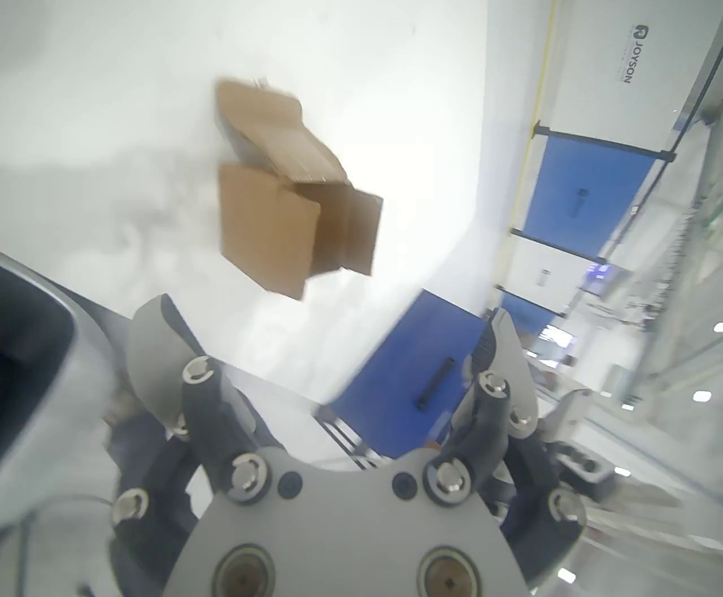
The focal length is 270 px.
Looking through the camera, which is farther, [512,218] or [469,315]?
[512,218]

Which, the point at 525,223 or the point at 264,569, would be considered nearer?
the point at 264,569

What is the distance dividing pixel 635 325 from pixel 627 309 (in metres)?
0.386

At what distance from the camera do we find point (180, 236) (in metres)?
0.219

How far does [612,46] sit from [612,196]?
127.6cm

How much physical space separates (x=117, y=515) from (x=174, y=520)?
14 millimetres

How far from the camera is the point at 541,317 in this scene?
160.10 inches

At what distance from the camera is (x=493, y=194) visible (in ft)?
8.501

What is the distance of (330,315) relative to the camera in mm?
430

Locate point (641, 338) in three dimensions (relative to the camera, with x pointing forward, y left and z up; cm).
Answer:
(473.9, -548.1, -75.8)

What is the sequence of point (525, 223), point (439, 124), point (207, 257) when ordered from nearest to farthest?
1. point (207, 257)
2. point (439, 124)
3. point (525, 223)

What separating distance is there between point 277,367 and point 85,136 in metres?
0.316

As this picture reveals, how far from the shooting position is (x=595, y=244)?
9.417ft

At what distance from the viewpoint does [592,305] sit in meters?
5.106

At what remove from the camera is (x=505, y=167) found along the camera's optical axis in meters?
2.505

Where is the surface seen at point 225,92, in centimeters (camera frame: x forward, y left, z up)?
(19.1, 9.3, 15.1)

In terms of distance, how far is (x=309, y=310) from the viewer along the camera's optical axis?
1.270 feet
